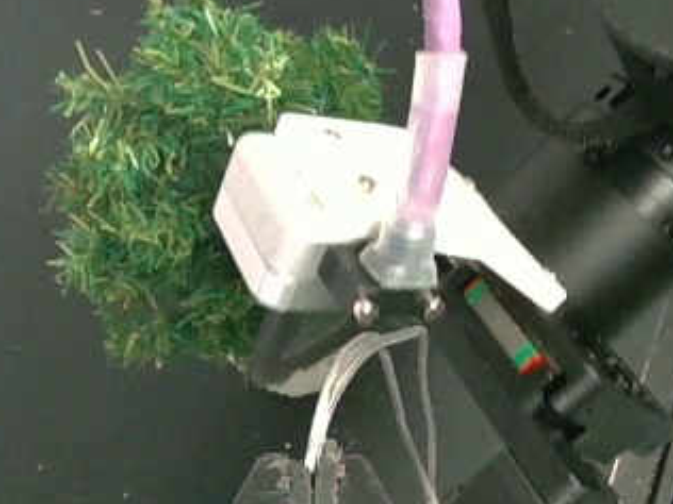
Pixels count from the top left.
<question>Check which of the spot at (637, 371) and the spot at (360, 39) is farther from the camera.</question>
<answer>The spot at (360, 39).</answer>
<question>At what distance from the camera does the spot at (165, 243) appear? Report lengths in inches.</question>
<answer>~14.4 inches.</answer>
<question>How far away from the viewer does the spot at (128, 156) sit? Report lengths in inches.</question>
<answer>~13.8 inches.</answer>
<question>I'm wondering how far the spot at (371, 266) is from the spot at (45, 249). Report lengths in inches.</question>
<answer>~20.8 inches.</answer>
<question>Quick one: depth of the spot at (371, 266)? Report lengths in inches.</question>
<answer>~7.1 inches.</answer>
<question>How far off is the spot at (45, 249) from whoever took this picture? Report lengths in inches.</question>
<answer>~25.7 inches.</answer>
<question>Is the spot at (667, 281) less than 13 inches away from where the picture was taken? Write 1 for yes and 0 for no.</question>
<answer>1</answer>
